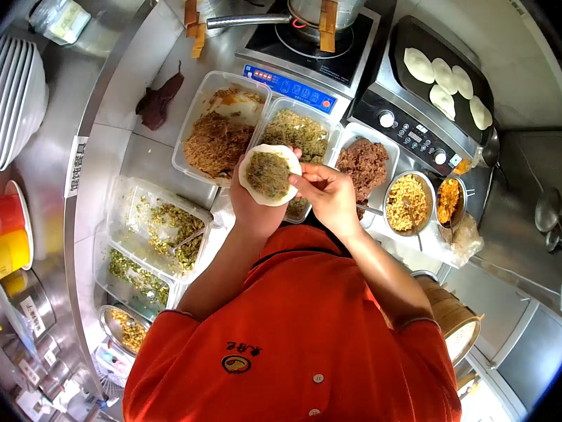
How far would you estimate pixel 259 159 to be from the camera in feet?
1.133

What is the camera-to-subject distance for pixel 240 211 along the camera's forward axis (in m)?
0.342

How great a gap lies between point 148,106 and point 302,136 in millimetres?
532

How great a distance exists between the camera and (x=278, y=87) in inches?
21.04

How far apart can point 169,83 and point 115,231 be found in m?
0.558

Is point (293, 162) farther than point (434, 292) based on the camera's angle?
No

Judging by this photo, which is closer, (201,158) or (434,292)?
(201,158)

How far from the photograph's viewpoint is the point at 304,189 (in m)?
0.348

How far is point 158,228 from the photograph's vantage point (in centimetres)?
64.5

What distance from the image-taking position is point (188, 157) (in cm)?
55.9

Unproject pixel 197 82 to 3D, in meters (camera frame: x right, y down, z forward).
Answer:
(-0.287, -0.447, 0.617)

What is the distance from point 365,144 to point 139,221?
784 millimetres

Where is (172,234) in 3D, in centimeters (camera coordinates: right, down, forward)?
(-35.9, 7.9, 65.2)

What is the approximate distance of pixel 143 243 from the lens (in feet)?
2.141

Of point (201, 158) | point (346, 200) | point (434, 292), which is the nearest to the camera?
point (346, 200)

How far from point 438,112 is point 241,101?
0.577 m

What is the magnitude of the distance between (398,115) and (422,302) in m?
0.465

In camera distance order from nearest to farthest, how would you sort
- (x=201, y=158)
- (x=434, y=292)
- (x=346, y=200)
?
1. (x=346, y=200)
2. (x=201, y=158)
3. (x=434, y=292)

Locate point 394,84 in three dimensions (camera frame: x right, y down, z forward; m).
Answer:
(0.280, -0.305, 0.409)

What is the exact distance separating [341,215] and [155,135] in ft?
2.086

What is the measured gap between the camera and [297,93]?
53.7 centimetres

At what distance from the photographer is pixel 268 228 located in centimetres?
35.2
